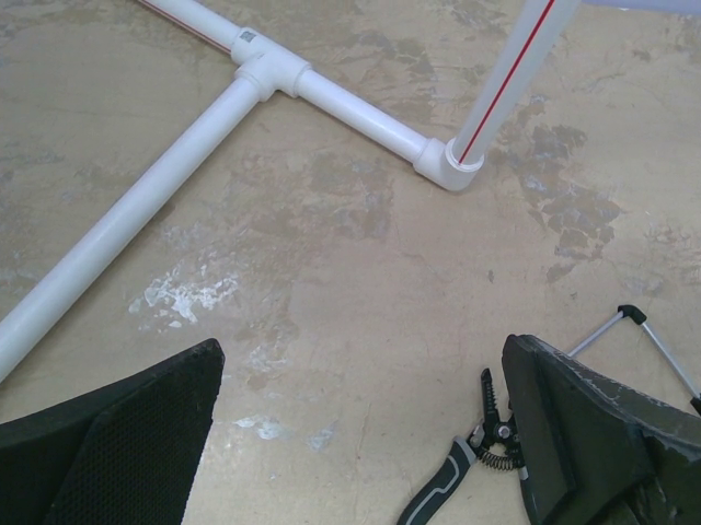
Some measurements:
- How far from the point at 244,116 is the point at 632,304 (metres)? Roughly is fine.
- Roughly 0.39 metres.
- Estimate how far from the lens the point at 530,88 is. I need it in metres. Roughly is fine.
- Roughly 0.47 metres.
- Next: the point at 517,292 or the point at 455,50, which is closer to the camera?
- The point at 517,292.
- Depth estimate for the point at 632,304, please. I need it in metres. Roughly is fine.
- Roughly 0.40 metres.
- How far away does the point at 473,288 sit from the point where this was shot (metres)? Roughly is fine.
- Roughly 0.39 metres.
